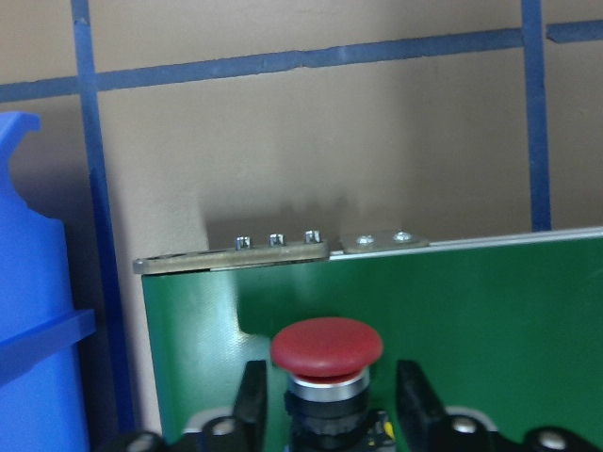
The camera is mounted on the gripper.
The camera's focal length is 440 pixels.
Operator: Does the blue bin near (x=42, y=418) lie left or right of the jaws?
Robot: Left.
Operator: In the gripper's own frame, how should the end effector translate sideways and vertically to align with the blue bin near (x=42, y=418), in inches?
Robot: 5.6 in left, then 1.7 in down.
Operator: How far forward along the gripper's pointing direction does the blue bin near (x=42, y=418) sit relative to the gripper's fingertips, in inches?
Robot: 1.9 in.
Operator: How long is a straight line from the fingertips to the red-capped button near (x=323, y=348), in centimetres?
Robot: 2.2 cm.
